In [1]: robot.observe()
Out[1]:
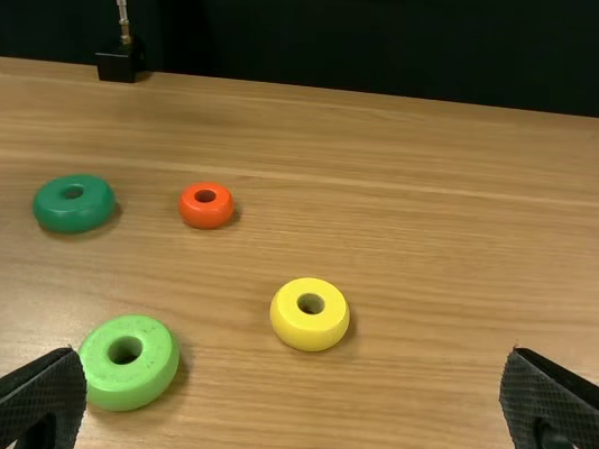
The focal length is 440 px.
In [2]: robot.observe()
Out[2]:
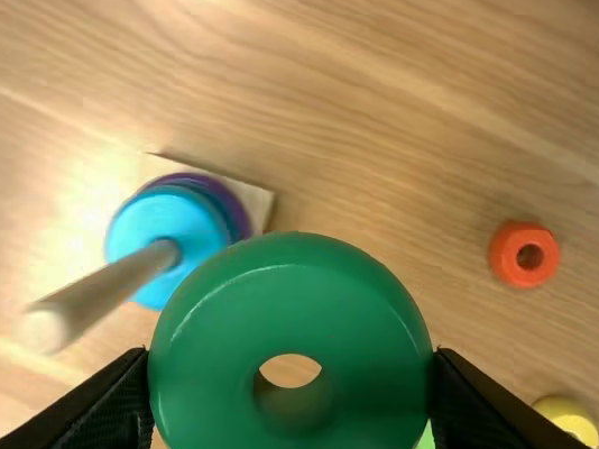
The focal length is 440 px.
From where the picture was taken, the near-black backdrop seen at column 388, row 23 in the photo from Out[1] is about 63.2 centimeters away.
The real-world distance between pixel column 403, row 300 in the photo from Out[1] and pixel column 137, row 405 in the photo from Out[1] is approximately 18.1 centimeters.
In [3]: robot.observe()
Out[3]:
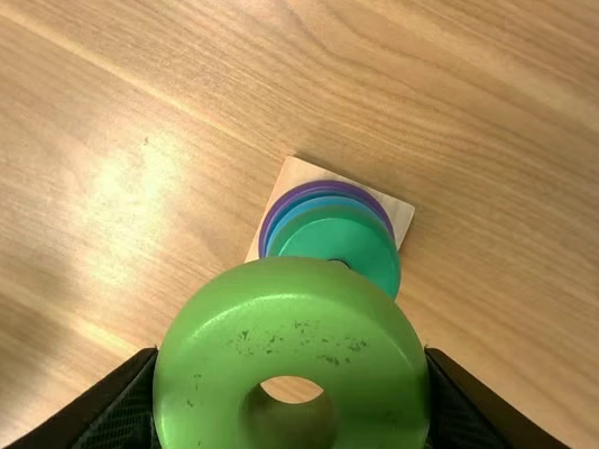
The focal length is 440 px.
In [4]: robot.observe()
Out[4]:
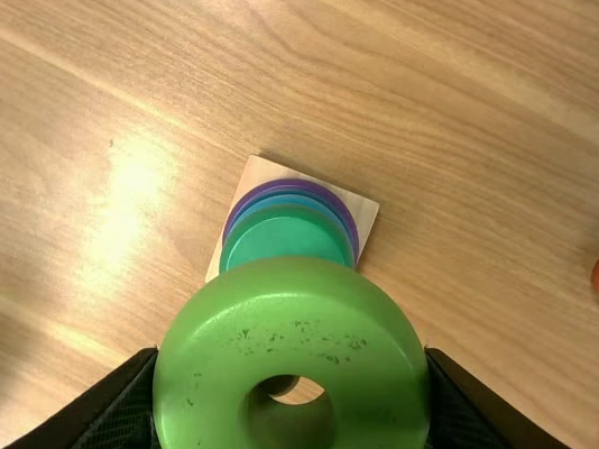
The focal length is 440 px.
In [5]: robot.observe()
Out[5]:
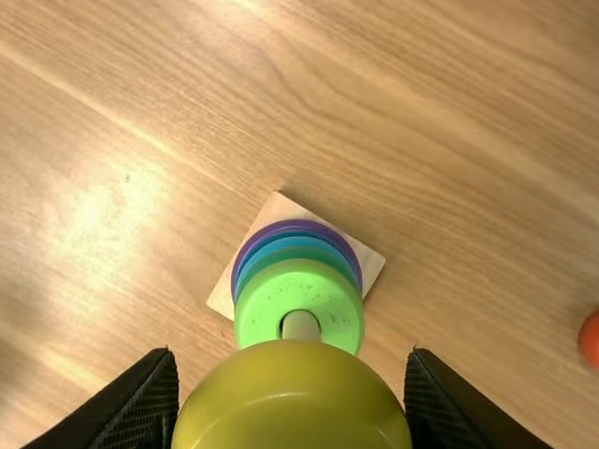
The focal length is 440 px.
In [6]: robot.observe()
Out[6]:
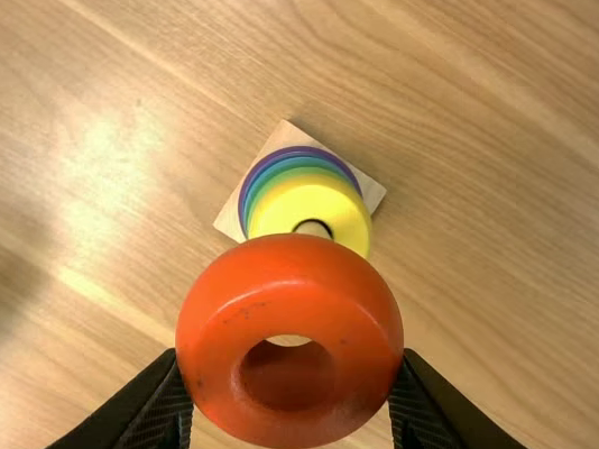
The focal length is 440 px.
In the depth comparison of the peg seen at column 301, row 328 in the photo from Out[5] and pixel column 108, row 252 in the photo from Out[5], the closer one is the peg seen at column 301, row 328 in the photo from Out[5].
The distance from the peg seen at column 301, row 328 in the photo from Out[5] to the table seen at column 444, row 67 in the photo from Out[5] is 20.9 centimeters.
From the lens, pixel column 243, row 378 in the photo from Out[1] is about 24.8 centimeters away.
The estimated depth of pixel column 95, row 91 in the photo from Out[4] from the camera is 27.0 centimeters.
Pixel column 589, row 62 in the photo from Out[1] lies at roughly 64.2 centimeters from the camera.
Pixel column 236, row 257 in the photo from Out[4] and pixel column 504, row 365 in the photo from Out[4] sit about 21.2 centimeters from each other.
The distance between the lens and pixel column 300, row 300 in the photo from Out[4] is 7.8 centimeters.
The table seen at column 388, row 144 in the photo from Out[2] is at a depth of 28.6 centimeters.
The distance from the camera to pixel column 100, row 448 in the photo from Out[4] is 6.6 centimeters.
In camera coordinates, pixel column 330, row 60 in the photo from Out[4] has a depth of 26.5 centimeters.
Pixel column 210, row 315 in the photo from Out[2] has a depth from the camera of 8.2 centimeters.
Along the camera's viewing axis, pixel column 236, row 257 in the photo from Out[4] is 18.5 centimeters out.
